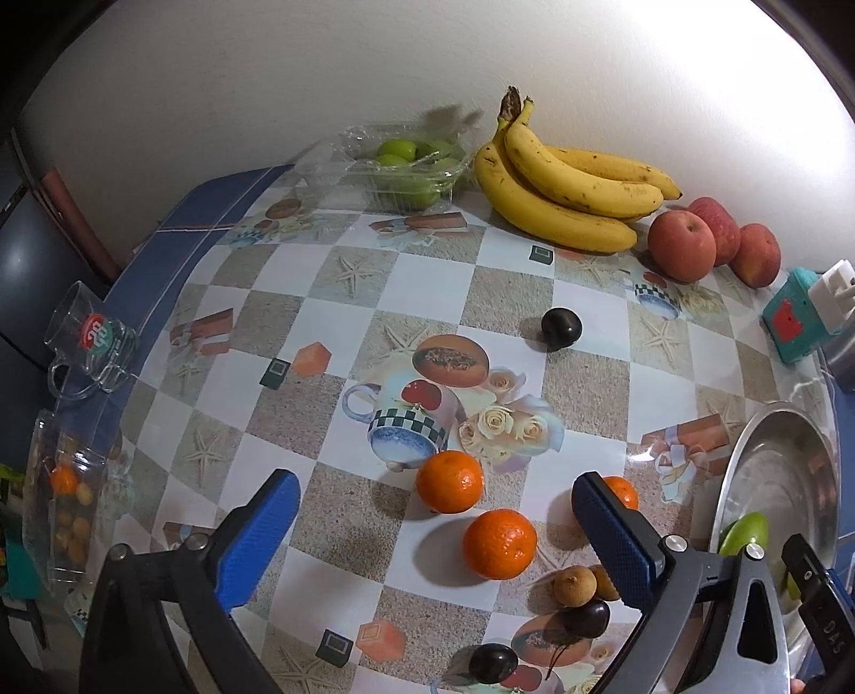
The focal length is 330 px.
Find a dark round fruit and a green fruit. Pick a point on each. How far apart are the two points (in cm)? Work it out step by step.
Dark round fruit: pixel (559, 324), depth ≈ 21.1 cm
Green fruit: pixel (402, 148), depth ≈ 32.0 cm
Gap across the image ≈ 26.6 cm
Depth gap = 32.0 − 21.1 = 10.9 cm
Distance = √(gap across the image² + depth gap²) = √(26.6² + 10.9²) = 28.7 cm
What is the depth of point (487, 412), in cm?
21.2
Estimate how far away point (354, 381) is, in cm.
22.9
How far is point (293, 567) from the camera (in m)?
0.17
